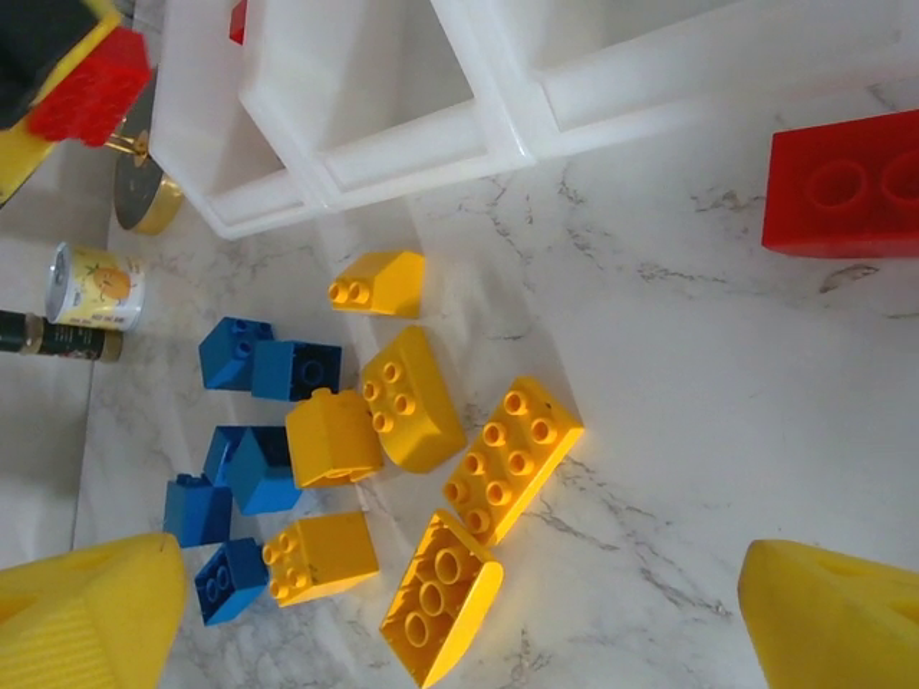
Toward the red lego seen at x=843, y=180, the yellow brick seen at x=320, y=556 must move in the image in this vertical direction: up.
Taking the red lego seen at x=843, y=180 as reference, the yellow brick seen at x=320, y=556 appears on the left side in the photo.
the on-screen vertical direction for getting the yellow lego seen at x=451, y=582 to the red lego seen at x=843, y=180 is up
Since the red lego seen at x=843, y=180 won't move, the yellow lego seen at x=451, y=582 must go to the right in the image to meet it.
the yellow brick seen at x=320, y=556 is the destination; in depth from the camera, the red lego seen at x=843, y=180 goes farther
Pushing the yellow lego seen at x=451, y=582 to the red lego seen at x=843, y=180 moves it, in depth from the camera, closer
